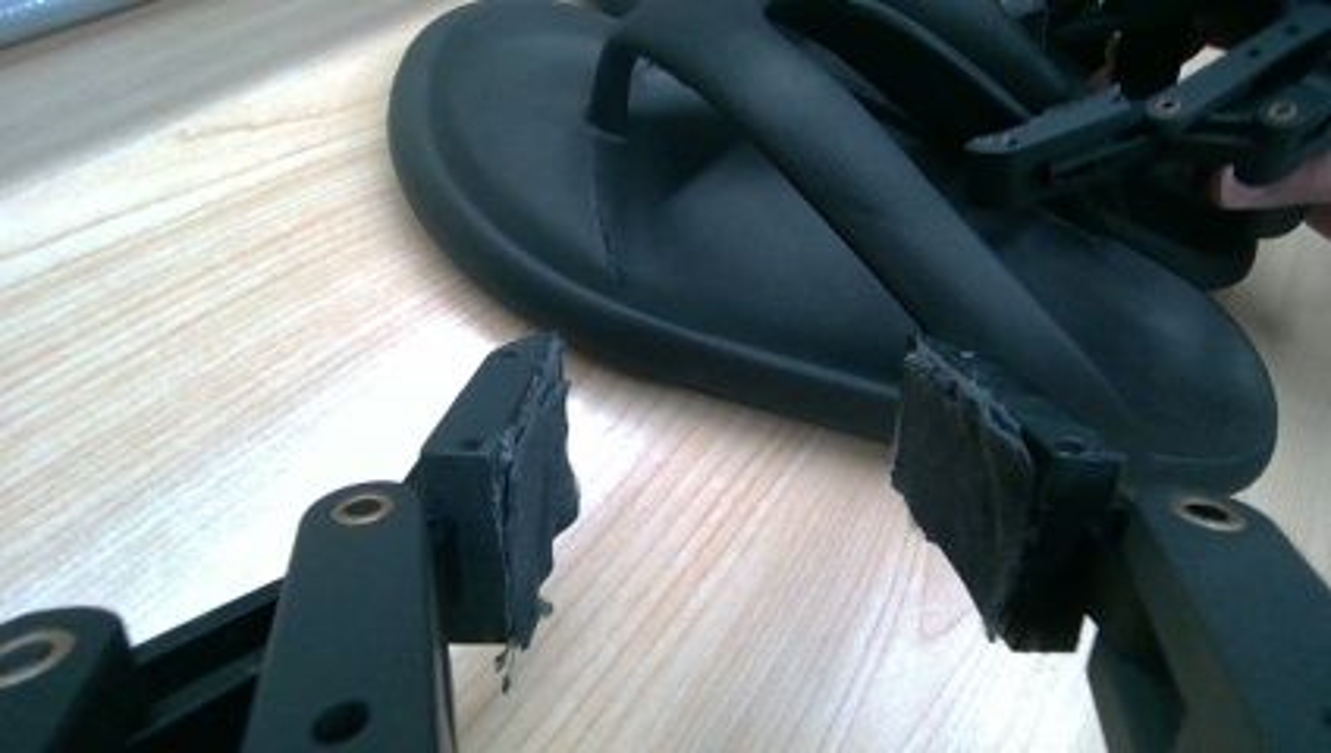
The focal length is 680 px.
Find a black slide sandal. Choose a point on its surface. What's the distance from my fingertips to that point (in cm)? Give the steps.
Where the fingertips would meet: at (723, 421), depth ≈ 11.4 cm
Black slide sandal: at (629, 227), depth ≈ 17.9 cm
Forward = object depth − fingertip depth = 17.9 − 11.4 = 6.5 cm
Right of the fingertips ≈ -1.9 cm
Down from the fingertips ≈ -4.7 cm
Distance = √(forward² + right² + down²) = √(6.5² + (-1.9)² + (-4.7)²) = 8.2 cm
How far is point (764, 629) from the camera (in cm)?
16.3
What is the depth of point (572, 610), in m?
0.151
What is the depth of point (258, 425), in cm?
14.8
